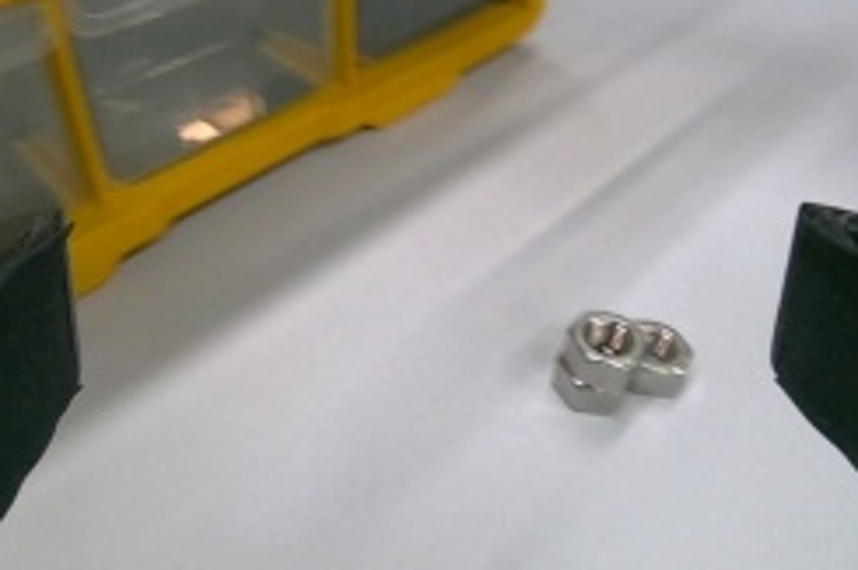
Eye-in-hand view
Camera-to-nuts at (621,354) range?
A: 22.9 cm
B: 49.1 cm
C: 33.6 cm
A
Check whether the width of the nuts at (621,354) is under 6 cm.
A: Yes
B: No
A
